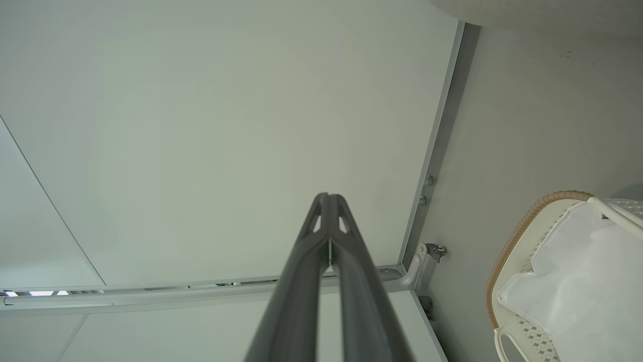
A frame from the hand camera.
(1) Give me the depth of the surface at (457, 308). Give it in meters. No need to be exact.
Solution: 0.82 m
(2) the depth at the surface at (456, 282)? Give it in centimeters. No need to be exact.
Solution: 82 cm
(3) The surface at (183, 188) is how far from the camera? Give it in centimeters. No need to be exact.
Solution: 79 cm
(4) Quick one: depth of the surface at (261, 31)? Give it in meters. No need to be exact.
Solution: 0.59 m
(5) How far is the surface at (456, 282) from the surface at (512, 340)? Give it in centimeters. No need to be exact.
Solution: 42 cm
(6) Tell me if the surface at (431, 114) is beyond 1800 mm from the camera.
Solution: No
